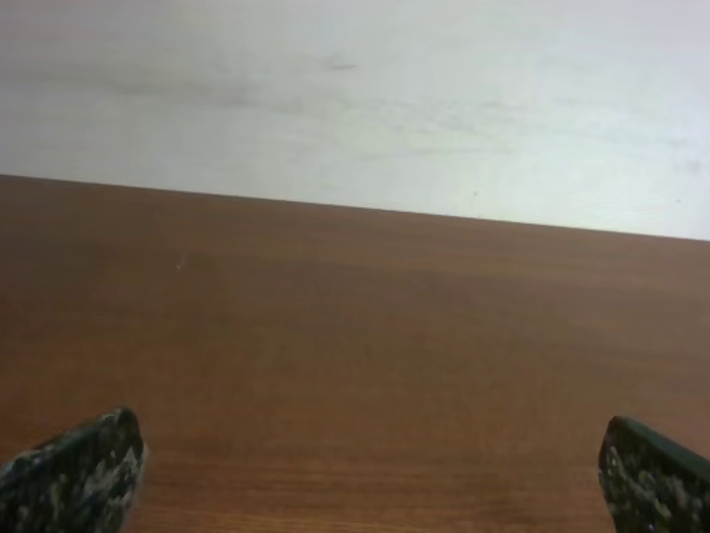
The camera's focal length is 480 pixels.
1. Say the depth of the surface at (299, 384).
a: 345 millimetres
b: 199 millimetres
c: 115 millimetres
a
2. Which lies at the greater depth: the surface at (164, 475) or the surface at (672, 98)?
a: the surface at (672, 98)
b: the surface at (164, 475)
a
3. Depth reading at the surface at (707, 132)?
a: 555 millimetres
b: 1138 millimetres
a
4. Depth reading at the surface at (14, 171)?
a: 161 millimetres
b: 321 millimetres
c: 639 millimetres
c
